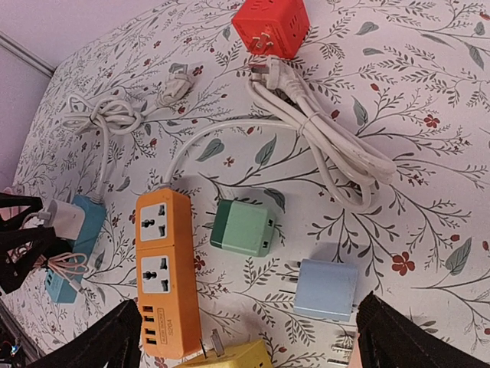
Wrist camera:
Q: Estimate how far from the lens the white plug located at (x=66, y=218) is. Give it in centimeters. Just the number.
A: 25.6
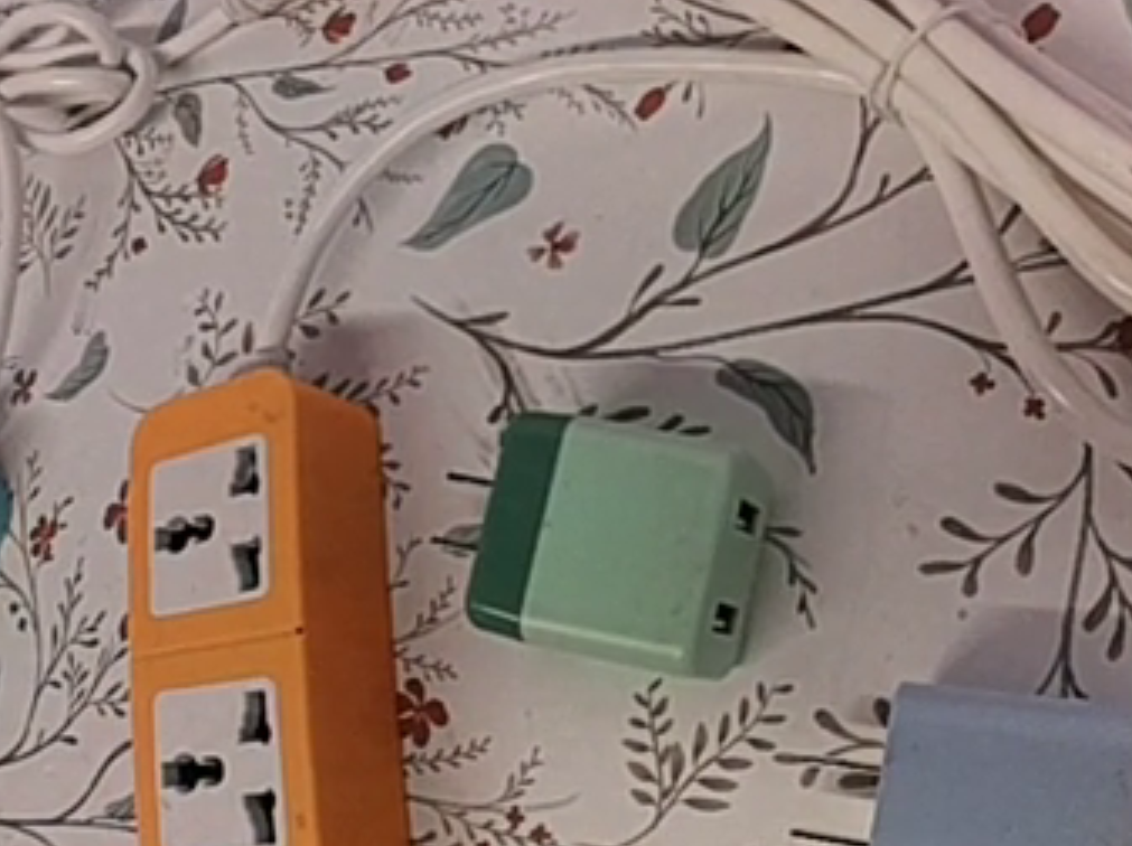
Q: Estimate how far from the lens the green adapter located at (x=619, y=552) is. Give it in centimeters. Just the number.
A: 19.0
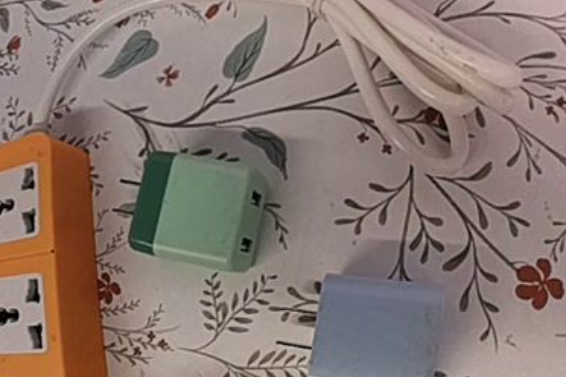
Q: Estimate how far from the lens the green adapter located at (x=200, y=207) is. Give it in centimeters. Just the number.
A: 18.9
